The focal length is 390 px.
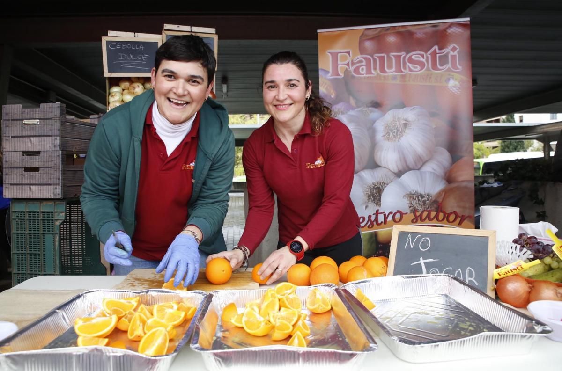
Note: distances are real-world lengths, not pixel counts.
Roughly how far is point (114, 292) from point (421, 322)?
115 centimetres

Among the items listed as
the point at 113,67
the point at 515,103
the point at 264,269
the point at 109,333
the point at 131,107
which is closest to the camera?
the point at 109,333

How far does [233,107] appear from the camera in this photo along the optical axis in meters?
11.9

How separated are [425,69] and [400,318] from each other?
301 centimetres

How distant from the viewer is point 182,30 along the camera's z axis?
3088mm

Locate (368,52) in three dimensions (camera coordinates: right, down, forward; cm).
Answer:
(86, -131, 385)

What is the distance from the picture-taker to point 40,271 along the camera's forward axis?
337 centimetres

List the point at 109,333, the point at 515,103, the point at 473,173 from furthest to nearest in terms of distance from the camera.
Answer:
the point at 515,103 → the point at 473,173 → the point at 109,333

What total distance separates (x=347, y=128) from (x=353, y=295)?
1.22 metres

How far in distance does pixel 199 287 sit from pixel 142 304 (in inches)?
17.8

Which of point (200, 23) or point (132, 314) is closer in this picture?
point (132, 314)

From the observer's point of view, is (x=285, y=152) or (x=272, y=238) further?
(x=272, y=238)

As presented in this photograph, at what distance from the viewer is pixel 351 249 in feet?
8.57

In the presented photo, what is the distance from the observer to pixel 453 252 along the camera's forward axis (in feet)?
5.67

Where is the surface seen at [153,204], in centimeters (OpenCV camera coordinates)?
(-74, 11, 226)

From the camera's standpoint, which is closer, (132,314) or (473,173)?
(132,314)

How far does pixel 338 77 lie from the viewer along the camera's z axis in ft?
12.6

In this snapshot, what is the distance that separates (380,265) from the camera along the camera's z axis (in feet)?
5.81

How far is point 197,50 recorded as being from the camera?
1.96 metres

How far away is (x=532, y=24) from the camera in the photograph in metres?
5.71

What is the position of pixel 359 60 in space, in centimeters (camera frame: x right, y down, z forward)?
(77, -123, 385)

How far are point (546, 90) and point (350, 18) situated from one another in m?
8.15

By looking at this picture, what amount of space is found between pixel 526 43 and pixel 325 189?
626cm
